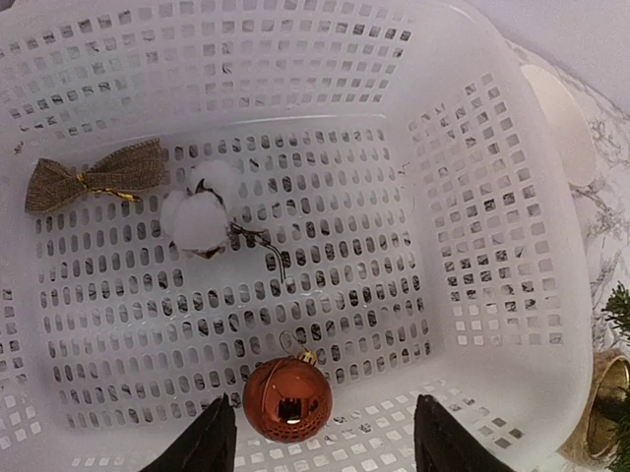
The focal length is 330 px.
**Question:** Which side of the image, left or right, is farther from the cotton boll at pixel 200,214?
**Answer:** right

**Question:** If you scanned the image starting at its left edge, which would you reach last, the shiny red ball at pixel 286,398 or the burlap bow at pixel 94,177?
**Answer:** the shiny red ball

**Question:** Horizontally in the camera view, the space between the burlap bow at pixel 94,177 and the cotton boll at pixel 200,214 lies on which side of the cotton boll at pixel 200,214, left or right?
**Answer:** left

